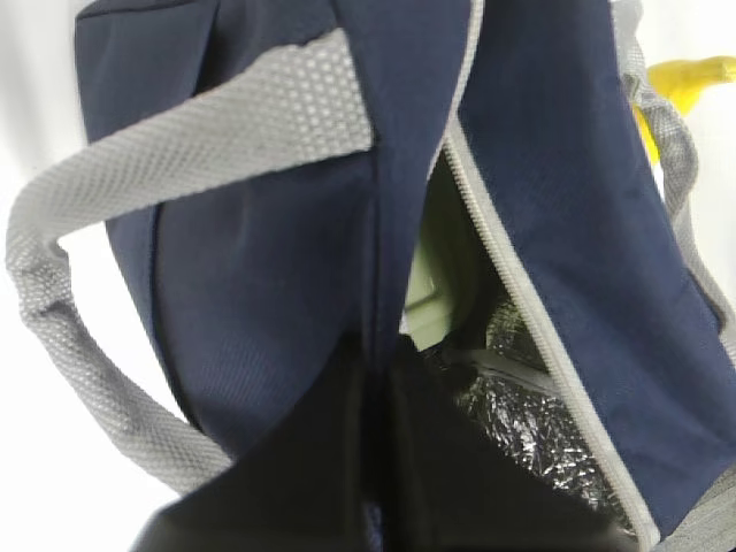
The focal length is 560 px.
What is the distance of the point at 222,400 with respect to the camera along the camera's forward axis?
0.485ft

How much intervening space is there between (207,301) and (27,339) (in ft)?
0.60

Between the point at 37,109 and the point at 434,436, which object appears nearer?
the point at 434,436

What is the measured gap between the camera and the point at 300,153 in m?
0.10

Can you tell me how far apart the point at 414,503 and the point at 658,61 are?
405 millimetres

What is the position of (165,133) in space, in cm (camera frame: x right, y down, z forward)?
(-3.6, -2.2, 10.0)

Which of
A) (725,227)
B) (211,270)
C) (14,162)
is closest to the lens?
(211,270)

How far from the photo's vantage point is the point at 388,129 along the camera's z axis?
0.10m

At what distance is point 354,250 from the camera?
10.9 centimetres

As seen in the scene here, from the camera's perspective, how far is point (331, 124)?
0.315 ft

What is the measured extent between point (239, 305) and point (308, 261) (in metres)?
0.03

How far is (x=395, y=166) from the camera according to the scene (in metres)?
0.10

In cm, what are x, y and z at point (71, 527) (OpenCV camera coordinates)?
(-15.5, 14.1, 29.8)

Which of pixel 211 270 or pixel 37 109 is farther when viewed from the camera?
pixel 37 109

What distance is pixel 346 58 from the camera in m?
0.09

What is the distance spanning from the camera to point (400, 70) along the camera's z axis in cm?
9.6

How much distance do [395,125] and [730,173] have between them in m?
0.41
